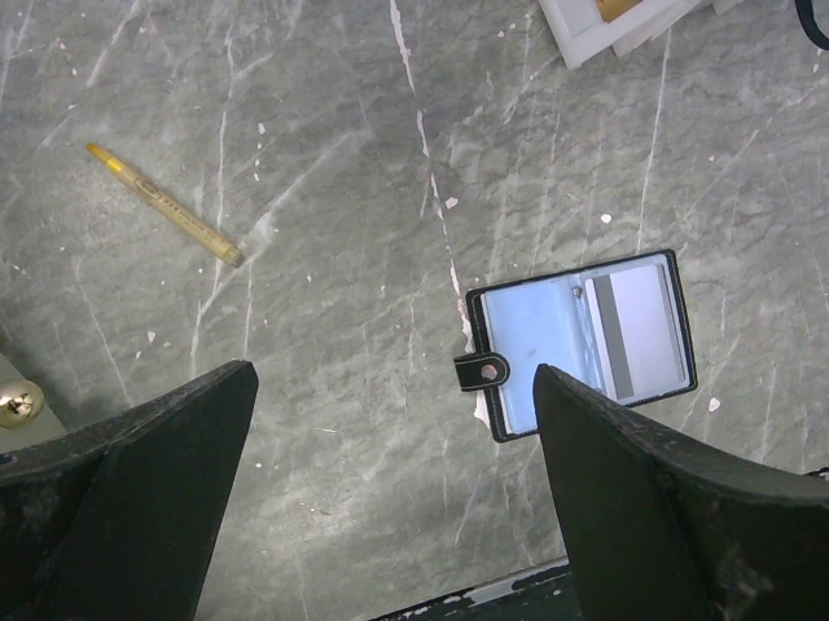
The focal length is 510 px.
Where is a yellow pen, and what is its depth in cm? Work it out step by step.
Position in the image: (127, 175)
Edge pixels: (87, 145), (241, 263)
Size in the image = √((241 − 87)² + (263 − 145)²) = 194 px
Actual size ≈ 11.0 cm
Depth = focal length × actual size ÷ size in the image = 510 × 11.0 ÷ 194 = 28.9 cm
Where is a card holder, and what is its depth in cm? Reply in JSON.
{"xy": [605, 322], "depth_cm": 34.6}
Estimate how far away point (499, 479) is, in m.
0.34
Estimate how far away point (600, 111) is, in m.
0.36
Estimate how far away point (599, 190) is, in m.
0.35
